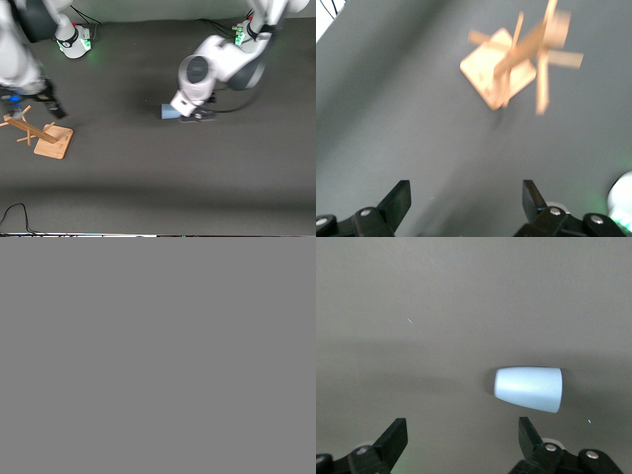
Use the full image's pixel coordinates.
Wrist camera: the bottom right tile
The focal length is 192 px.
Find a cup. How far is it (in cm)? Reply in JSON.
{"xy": [528, 388], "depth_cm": 32.2}
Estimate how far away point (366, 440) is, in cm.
48.3
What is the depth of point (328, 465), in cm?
9.8
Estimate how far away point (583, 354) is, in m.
0.343
